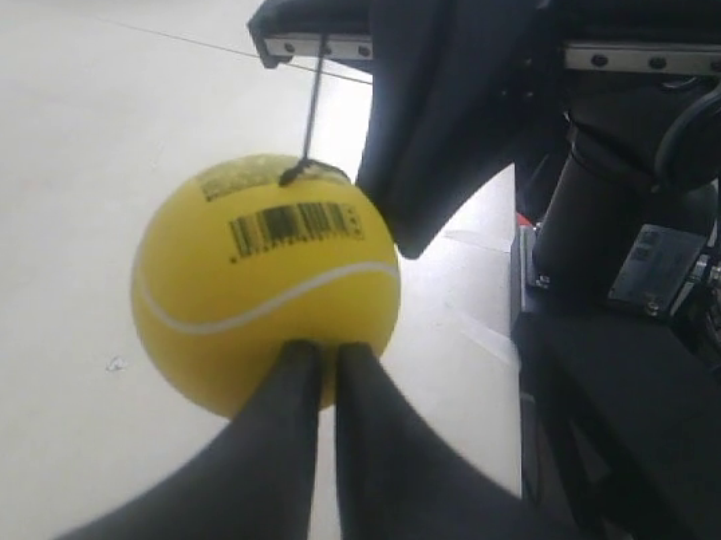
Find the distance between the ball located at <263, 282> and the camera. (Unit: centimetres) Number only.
12.0
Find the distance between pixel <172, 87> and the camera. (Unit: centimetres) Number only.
67.4
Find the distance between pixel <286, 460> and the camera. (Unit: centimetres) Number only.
7.8
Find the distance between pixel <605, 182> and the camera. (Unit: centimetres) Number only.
41.6
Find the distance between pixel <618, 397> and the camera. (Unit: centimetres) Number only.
39.6
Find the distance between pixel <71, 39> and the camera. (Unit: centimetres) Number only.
74.0
